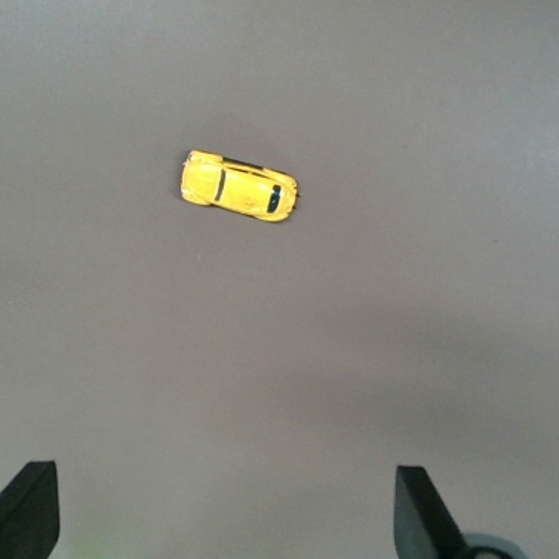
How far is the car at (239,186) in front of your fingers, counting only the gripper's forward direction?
Approx. 36.0 centimetres

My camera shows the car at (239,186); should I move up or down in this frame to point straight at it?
Up

